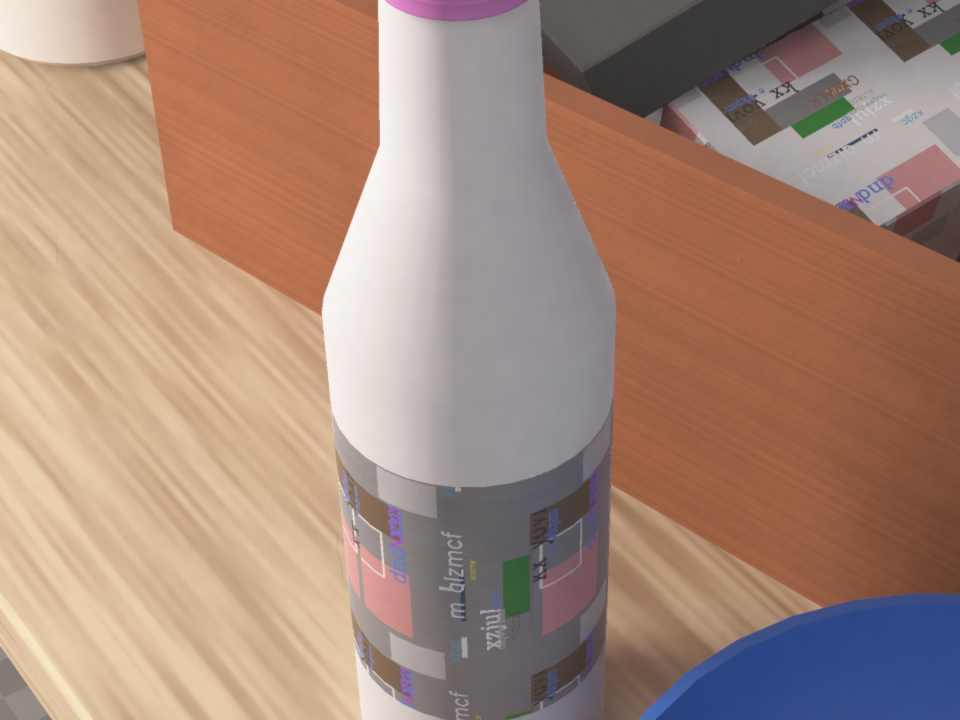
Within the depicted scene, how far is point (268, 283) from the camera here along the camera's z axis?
2.054 ft

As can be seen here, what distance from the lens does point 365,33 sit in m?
0.53

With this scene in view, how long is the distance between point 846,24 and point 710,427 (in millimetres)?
126

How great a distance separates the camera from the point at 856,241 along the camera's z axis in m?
0.44

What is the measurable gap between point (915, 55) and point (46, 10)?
12.63 inches

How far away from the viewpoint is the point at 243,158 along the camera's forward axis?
1.961 ft

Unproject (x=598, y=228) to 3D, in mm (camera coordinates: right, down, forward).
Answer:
(30, -34, 502)

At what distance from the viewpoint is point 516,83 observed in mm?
354

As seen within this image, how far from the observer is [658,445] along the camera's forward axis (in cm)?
53.2

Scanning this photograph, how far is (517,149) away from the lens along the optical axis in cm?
36.2

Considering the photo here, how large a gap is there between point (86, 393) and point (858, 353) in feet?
0.80

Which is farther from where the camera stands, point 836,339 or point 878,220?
point 878,220

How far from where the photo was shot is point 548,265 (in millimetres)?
376

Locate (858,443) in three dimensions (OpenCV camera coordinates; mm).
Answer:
(92, 20, 477)

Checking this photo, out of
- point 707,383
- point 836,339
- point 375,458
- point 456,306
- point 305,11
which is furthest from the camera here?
point 305,11

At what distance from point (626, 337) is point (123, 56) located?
0.29m

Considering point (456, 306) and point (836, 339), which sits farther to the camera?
point (836, 339)

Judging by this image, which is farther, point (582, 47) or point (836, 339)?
point (582, 47)

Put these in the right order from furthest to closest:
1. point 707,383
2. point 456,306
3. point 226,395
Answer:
1. point 226,395
2. point 707,383
3. point 456,306

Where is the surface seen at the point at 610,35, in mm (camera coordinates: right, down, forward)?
(35, -87, 527)

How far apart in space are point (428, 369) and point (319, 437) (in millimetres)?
200

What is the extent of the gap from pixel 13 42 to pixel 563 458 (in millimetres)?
396

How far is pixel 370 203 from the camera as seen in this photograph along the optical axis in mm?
378
